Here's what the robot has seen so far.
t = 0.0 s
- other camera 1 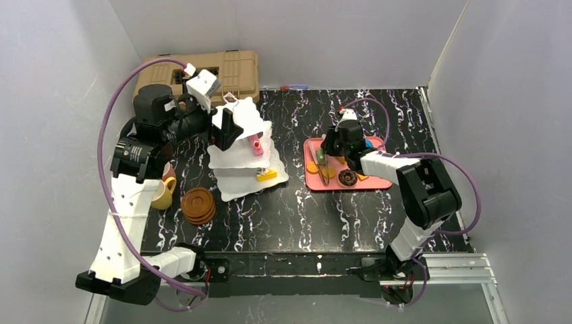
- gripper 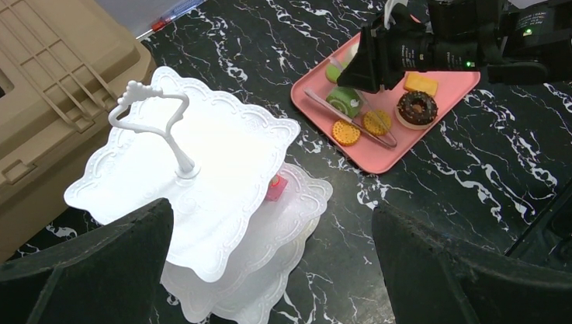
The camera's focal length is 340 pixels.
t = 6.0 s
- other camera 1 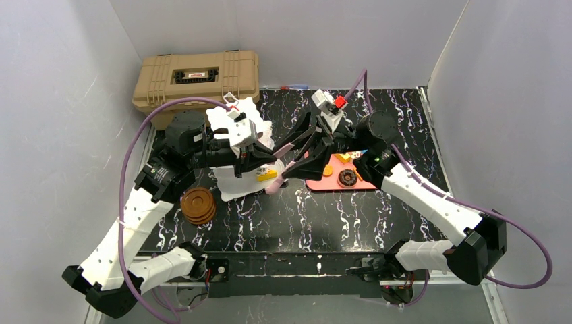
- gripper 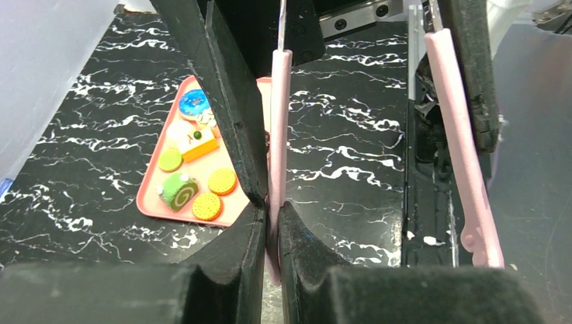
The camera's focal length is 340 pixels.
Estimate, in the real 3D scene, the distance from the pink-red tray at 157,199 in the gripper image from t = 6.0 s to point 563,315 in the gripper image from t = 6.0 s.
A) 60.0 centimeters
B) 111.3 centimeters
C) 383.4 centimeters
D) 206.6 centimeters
A
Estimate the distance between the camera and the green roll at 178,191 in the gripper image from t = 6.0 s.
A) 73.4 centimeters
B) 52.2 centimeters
B
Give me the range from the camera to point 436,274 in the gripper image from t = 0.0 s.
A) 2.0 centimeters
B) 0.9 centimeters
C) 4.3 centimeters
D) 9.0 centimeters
D
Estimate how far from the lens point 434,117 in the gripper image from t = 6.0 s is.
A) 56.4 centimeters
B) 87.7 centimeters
A
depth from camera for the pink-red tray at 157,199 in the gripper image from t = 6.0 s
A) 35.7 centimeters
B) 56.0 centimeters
B
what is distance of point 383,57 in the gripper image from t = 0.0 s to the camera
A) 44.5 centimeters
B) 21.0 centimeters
A
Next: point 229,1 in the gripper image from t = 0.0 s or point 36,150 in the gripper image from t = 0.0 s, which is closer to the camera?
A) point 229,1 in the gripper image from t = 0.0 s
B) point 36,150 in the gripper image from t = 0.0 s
B
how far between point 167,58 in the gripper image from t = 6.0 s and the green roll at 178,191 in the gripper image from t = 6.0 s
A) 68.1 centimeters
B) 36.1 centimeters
B
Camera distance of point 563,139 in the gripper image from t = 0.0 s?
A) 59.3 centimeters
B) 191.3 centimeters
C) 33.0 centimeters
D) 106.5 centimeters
A
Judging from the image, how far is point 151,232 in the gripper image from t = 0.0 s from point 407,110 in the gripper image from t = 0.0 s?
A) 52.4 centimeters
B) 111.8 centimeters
A
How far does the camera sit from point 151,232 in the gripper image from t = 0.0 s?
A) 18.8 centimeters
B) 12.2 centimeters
B
